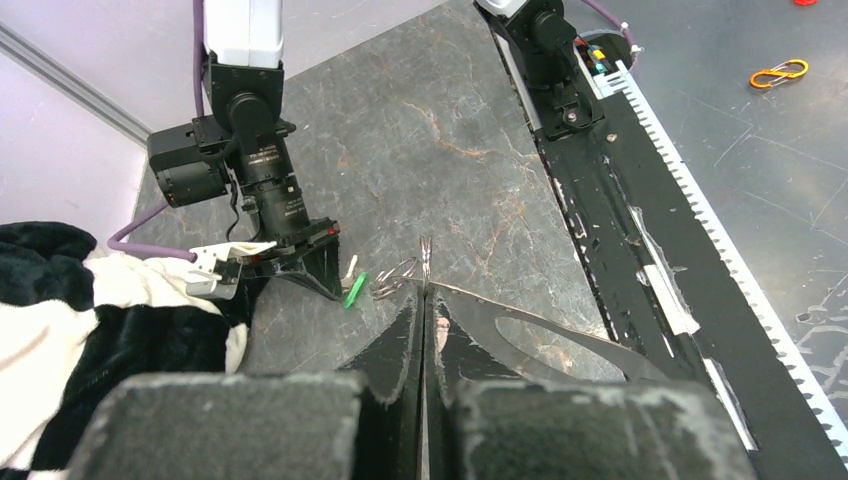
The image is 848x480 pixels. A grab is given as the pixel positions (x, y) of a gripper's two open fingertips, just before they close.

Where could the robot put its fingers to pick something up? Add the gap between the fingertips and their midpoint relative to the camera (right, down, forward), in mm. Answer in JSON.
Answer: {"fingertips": [[560, 349], [571, 319]], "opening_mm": 31, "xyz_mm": [129, 88, 411]}

